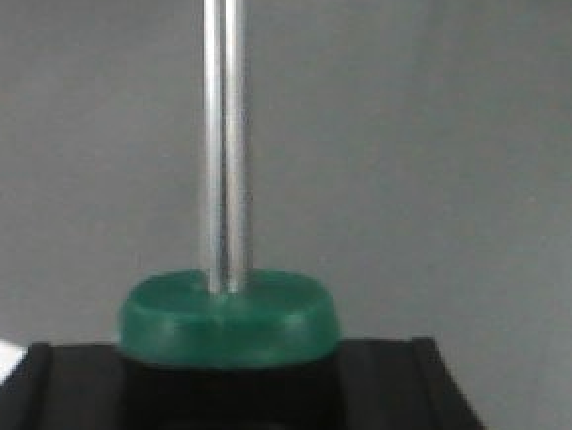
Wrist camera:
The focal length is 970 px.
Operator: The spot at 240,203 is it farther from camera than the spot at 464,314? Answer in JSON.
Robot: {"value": false}
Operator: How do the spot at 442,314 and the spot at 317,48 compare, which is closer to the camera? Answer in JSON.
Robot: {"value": "spot at 442,314"}
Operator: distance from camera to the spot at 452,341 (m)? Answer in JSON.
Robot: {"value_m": 1.54}
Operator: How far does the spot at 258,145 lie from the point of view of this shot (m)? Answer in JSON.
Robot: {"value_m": 1.81}
